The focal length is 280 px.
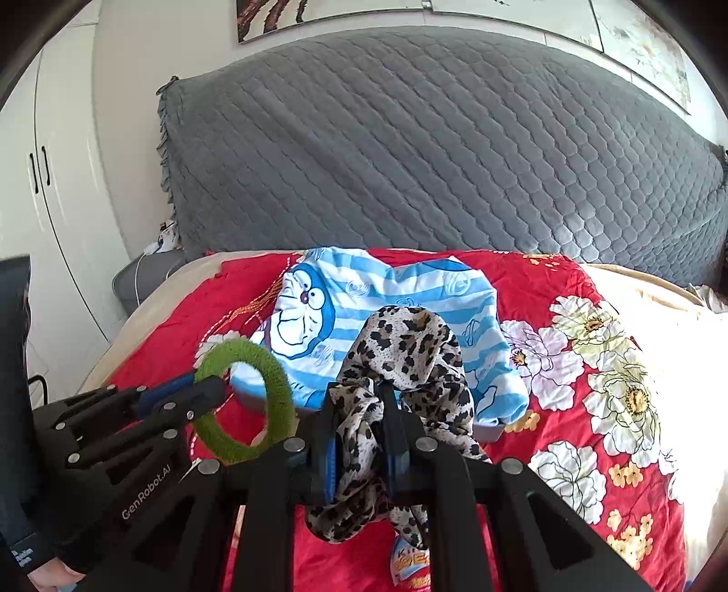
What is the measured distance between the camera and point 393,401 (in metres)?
0.097

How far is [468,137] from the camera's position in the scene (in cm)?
48.1

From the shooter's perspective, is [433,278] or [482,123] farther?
[482,123]

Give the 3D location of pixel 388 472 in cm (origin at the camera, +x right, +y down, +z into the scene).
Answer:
(0.7, 4.1, 6.7)

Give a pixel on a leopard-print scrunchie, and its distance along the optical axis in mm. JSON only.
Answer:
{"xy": [405, 346], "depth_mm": 119}

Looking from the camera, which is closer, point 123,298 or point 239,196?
point 239,196

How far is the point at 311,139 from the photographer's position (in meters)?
0.542

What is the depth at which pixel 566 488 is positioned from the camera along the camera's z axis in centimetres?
17.2

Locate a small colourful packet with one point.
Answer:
[410,563]

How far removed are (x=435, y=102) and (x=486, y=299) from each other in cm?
45.2

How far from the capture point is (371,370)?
0.114 meters

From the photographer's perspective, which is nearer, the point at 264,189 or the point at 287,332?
the point at 287,332

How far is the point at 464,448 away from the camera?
8.8 centimetres

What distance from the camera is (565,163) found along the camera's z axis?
447 mm

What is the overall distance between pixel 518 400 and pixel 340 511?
0.195 m

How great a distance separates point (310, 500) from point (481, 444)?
243 millimetres

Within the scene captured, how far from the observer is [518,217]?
54.5cm

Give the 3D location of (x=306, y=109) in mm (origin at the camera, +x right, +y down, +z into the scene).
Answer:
(-129, -484, 508)

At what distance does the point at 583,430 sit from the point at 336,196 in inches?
25.13
